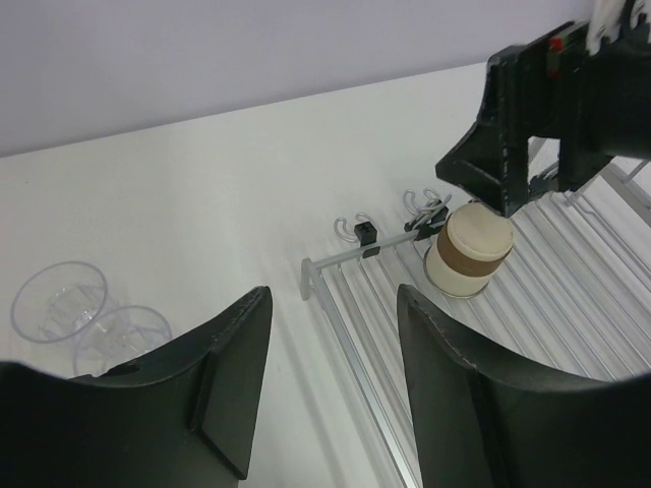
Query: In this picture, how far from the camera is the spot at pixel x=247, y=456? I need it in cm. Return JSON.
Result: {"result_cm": 11.2}
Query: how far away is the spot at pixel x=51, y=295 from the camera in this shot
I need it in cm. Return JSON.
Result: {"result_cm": 46.3}
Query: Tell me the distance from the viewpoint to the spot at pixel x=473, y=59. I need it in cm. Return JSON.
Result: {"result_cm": 74.8}
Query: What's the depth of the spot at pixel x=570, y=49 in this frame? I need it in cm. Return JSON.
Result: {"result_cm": 20.4}
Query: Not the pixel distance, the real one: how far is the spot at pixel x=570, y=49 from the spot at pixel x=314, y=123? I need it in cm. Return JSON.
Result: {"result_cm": 47.8}
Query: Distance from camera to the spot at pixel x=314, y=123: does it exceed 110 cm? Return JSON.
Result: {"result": false}
